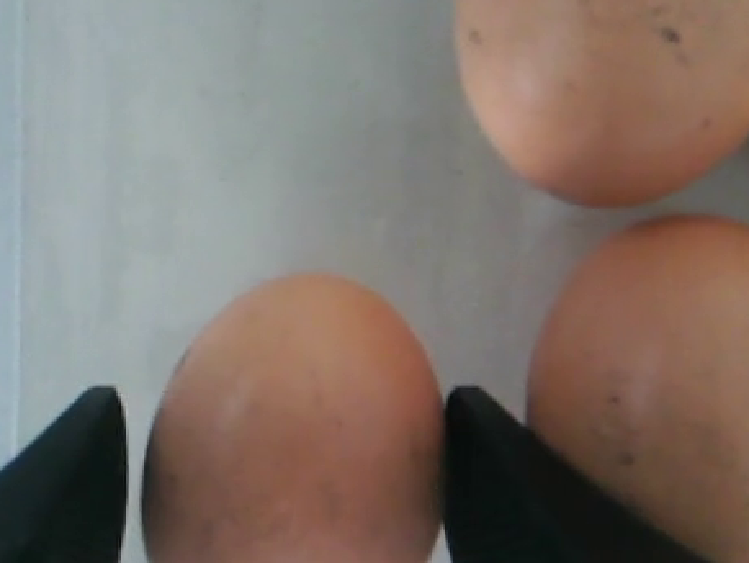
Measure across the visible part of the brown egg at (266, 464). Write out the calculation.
Physical size: about 3.8 cm
Opposite edges: (146, 464), (439, 464)
Size in pixels = 439 - 146 = 293 px
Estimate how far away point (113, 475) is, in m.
0.105
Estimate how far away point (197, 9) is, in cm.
14.2
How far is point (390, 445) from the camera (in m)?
0.099
